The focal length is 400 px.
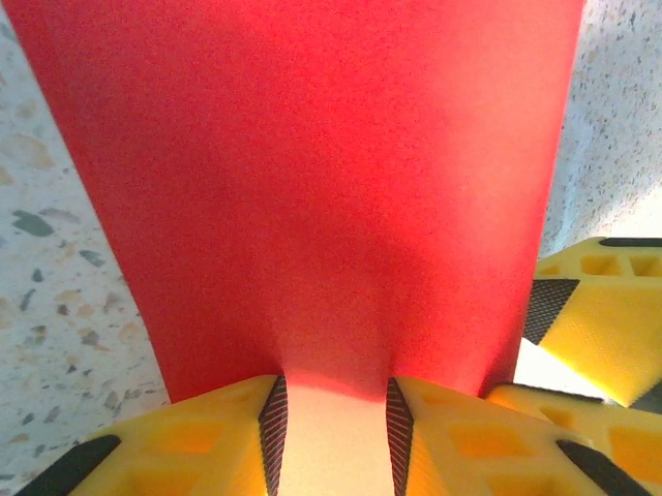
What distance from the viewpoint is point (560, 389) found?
227 mm

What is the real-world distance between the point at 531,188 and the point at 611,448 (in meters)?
0.060

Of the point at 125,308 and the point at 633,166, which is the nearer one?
the point at 125,308

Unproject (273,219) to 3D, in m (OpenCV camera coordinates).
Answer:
(-0.011, -0.005, 0.078)

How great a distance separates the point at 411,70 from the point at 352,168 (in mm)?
23

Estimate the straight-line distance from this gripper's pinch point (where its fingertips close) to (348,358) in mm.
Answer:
9

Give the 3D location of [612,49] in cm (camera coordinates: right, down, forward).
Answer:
(10.0, -7.0, 14.1)

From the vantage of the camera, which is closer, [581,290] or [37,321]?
[37,321]

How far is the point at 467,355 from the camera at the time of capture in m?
0.111

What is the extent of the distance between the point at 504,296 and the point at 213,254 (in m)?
0.079

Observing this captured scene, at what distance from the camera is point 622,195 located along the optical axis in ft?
0.634

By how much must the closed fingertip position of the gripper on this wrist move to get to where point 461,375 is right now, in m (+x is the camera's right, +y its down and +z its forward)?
(0.035, 0.002, 0.020)

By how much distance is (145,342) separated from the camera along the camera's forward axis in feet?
0.246

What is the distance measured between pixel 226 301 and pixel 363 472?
73 mm

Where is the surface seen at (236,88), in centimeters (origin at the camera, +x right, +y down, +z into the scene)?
(-1.6, -2.6, 6.7)

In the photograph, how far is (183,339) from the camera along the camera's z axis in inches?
3.07

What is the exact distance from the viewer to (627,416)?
0.265 ft

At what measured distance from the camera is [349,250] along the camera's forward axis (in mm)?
89

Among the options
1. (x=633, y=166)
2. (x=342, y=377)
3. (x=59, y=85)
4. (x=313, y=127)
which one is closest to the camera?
(x=59, y=85)

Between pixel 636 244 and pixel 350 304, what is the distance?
3.82 inches

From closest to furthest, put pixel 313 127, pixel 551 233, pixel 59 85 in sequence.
pixel 59 85 < pixel 313 127 < pixel 551 233

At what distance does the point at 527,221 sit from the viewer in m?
0.106

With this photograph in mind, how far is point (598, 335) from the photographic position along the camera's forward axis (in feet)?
0.393

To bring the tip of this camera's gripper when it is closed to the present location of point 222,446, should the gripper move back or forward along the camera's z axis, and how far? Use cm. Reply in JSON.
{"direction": "back", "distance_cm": 3.3}

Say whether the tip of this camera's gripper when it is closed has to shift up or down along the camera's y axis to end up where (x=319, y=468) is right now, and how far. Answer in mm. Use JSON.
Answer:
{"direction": "down", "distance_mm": 25}

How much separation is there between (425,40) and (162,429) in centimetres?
8.6
